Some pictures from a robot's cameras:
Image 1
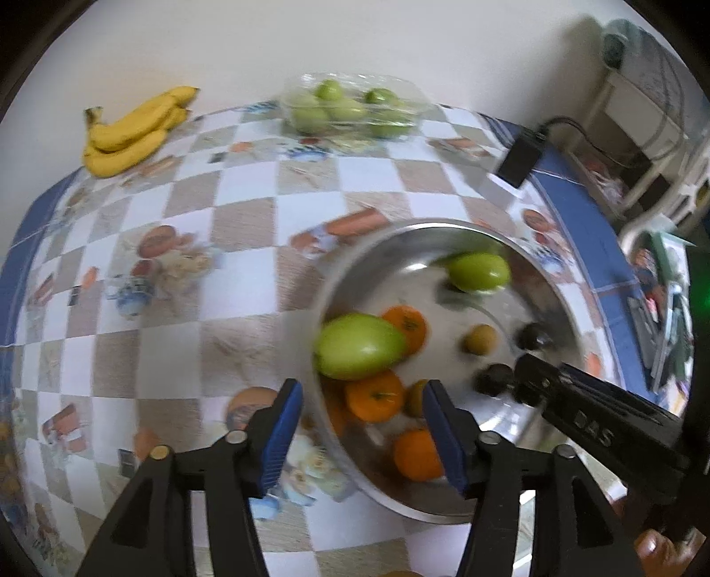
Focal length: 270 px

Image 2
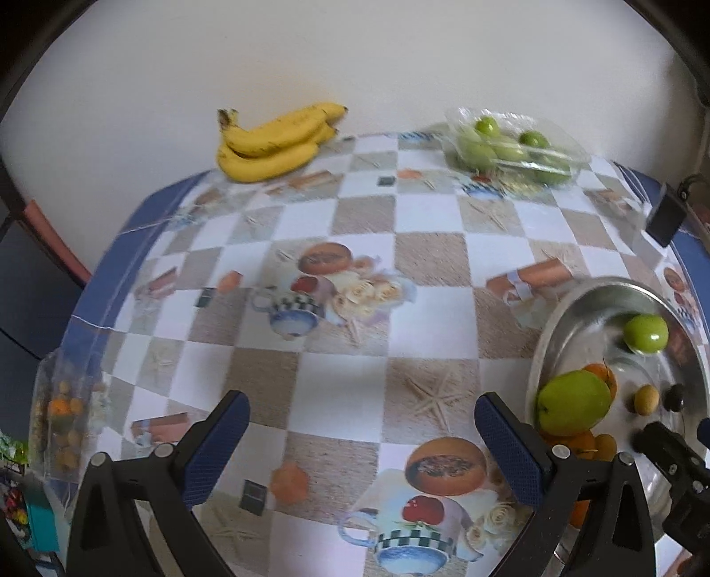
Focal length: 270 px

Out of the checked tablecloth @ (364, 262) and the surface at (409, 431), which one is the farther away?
The checked tablecloth @ (364, 262).
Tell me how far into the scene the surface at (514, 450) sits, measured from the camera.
7.1cm.
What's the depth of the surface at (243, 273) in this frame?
26.2cm.
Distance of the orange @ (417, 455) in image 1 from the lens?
14.4cm.
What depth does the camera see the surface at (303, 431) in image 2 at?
17.5cm.
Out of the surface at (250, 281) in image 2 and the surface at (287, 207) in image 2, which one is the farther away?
The surface at (287, 207) in image 2.
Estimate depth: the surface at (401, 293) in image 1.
21.8cm.
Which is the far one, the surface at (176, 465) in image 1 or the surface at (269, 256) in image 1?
The surface at (269, 256) in image 1.
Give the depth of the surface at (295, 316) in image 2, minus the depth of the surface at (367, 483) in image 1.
9.0cm.
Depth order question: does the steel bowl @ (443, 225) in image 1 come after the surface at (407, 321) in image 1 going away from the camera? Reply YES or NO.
YES.
